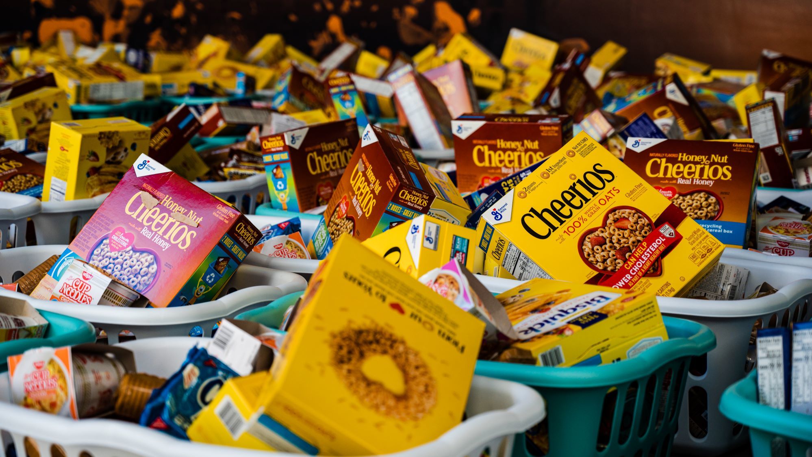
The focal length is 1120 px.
7 meters: is the teal laundry basket at (x=122, y=109) farther than that from the camera?

no

Estimate the true distance between the pink cheerios box at (x=166, y=237) and the blue snack bag at (x=186, y=393). Roughly is fine. Reply in plain English.

A straight line from the pink cheerios box at (x=166, y=237) to the blue snack bag at (x=186, y=393) would be 0.5 meters long.

I want to know how far point (x=711, y=162) is from the camera. Roughly is fine. Reply in plain English.

From the look of it, point (x=711, y=162) is 2.0 meters from the camera.

The white laundry basket at (x=64, y=219) — depth? Roughly is fine. Reply in plain English.

Along the camera's viewing axis, the white laundry basket at (x=64, y=219) is 2.2 meters out.

From the camera, how far is point (x=103, y=324)? Roughly is fine. Reply in plain English.

Relative to the camera, point (x=103, y=324) sits at a depth of 1.7 meters.

Answer this for the image: the blue snack bag closer to the camera than the pink cheerios box at (x=166, y=237)?

yes

Compared with point (x=572, y=184), is point (x=120, y=387) closer to the camera?

yes

